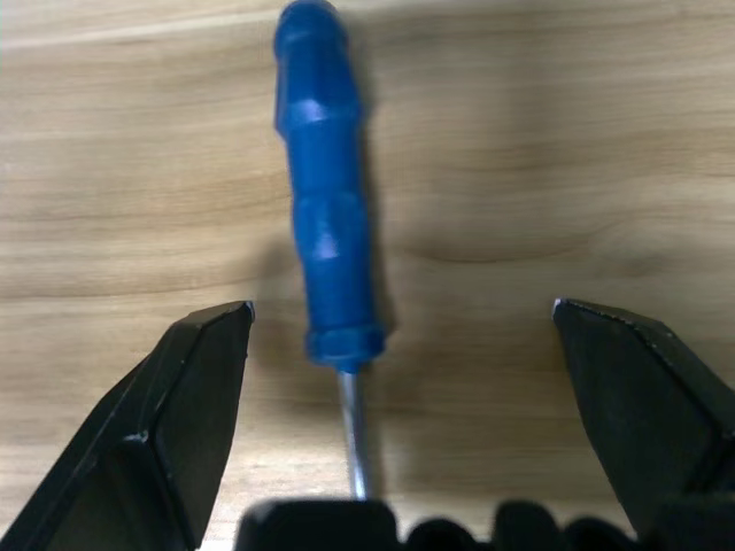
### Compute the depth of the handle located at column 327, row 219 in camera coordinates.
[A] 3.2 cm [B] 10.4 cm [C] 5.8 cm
B

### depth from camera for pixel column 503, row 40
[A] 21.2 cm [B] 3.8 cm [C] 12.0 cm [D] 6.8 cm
C

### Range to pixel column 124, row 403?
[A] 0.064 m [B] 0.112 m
A

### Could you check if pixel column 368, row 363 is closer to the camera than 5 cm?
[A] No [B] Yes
A

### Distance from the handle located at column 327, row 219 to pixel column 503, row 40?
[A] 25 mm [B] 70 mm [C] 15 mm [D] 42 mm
B

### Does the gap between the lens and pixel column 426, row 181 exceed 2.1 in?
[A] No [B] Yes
B

